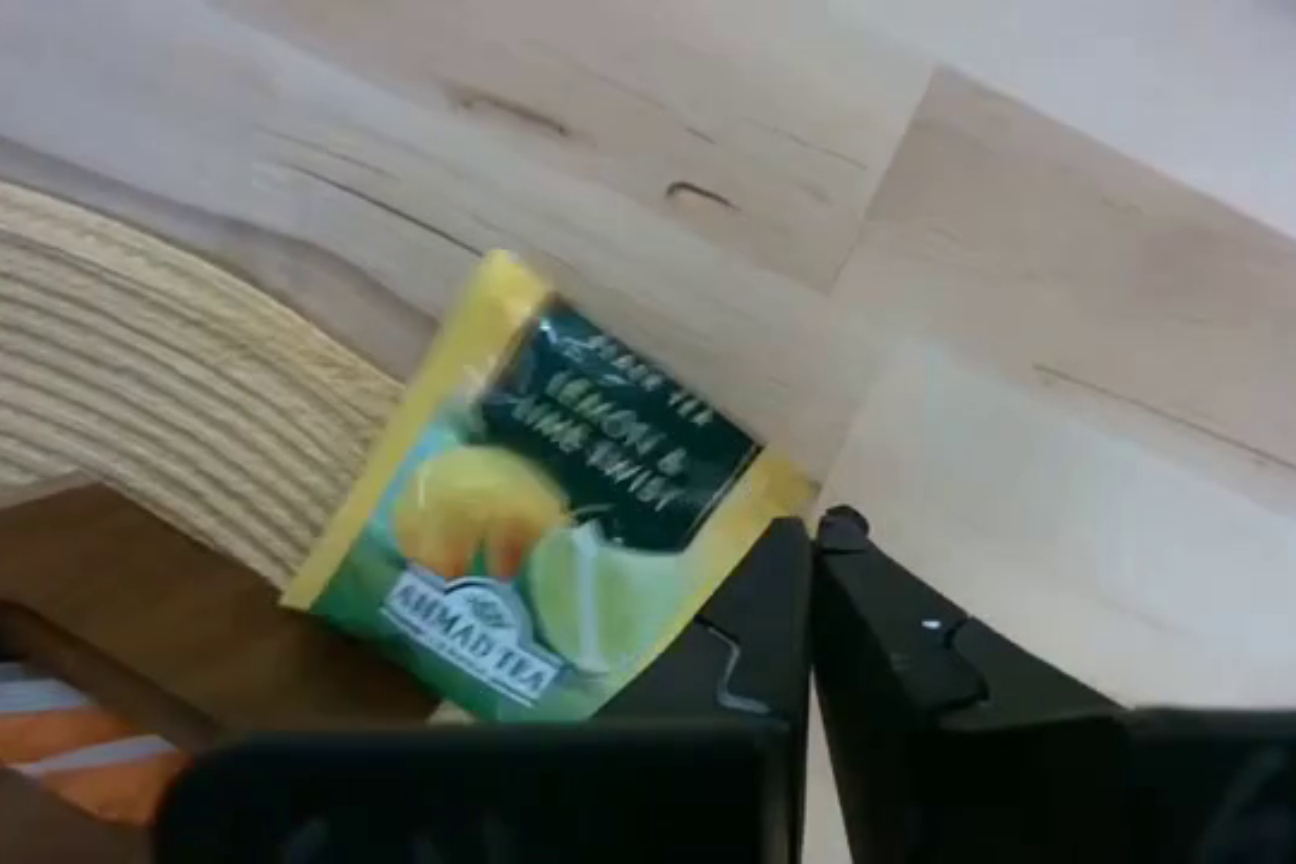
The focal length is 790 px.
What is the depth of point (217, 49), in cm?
13.6
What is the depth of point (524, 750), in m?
0.03
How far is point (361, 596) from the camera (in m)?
0.14
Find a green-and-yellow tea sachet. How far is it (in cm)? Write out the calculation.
Location: (567, 495)
Opposite edges: (450, 697), (655, 365)
Span in the image = √((655 - 450)² + (697 - 365)²) = 390 px
Actual span ≈ 7.4 cm
Distance from the camera = focal length × actual span / span in the image = 790 × 7.4 / 390 = 15.0 cm
